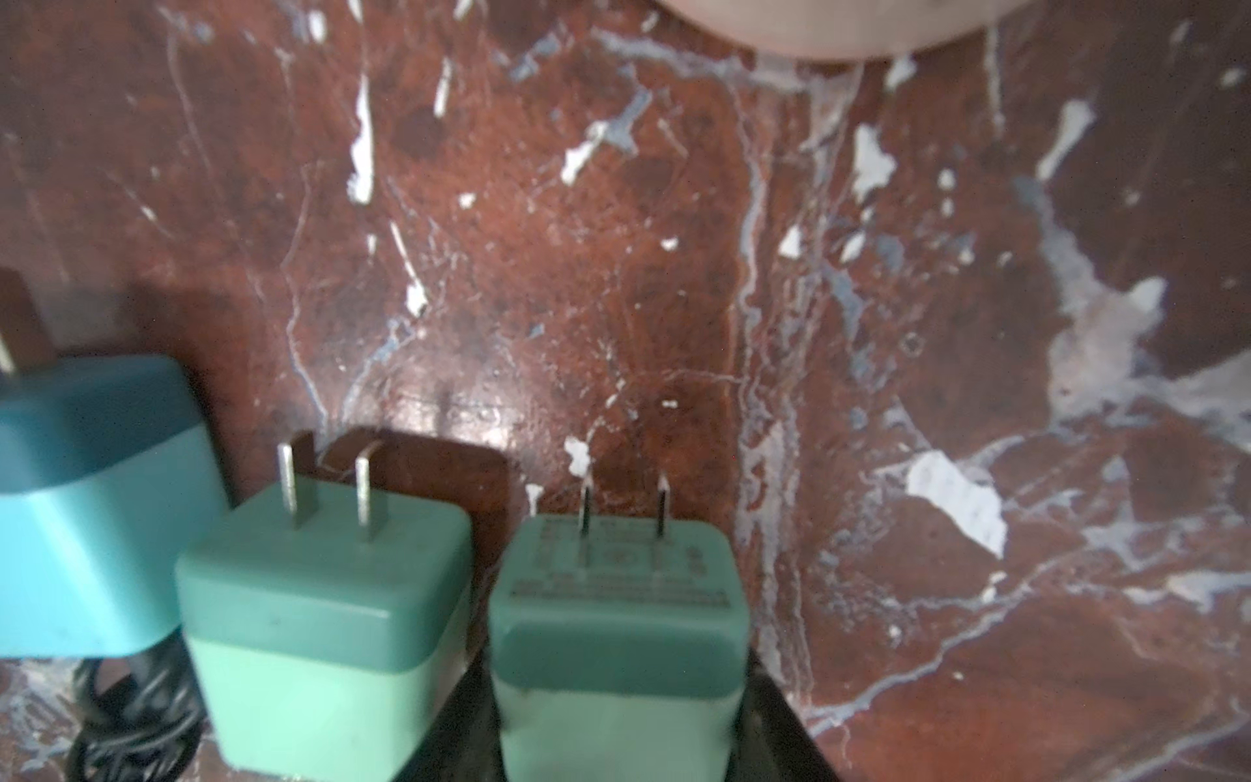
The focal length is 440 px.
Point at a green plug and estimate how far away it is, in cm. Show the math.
Position in the image: (613, 588)
Opposite edges: (488, 636), (749, 636)
Size in the image = 749 - 488 = 261 px
Real size ≈ 4.0 cm
Depth = focal length × real size / size in the image = 440 × 4.0 / 261 = 6.7 cm
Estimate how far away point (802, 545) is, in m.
0.090
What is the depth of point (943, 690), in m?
0.099
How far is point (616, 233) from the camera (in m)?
0.074
